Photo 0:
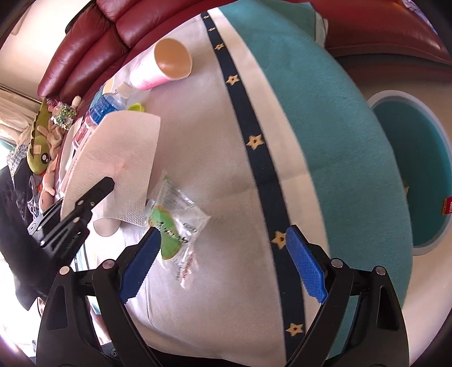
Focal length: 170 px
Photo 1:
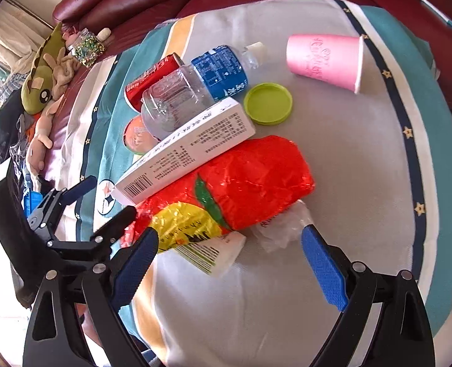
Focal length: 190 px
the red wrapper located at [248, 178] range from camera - 0.146 meters
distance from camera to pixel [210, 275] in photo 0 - 0.147 meters
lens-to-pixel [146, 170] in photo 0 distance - 0.180 meters
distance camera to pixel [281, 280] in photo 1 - 0.171 meters
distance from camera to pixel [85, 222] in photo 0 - 0.116 meters
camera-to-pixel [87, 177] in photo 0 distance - 0.131 meters
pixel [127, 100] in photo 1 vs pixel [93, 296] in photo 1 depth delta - 0.180 meters
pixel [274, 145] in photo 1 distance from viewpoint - 0.156 meters
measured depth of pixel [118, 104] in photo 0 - 0.246 meters
